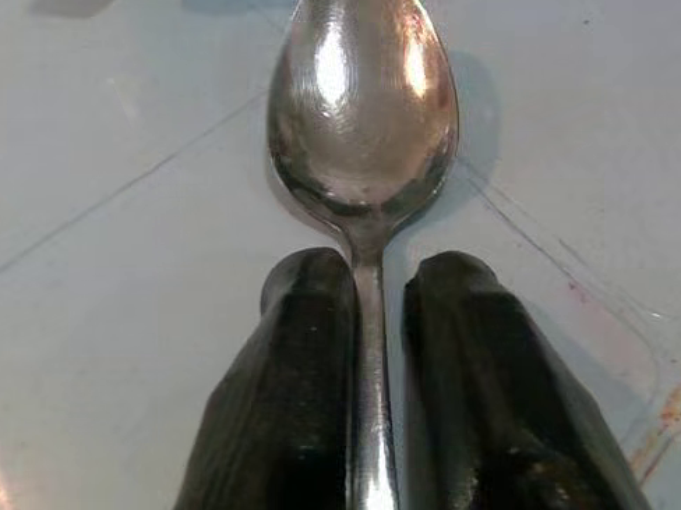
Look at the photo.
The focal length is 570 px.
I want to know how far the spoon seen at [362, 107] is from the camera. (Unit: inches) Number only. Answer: 4.7
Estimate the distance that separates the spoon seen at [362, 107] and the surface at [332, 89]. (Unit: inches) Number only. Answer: 0.3
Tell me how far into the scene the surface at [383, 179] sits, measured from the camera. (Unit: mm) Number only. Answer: 120
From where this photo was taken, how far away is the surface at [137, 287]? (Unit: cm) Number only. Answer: 11.6
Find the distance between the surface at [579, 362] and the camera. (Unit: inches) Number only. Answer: 3.9
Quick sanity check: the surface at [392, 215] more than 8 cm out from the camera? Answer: Yes.
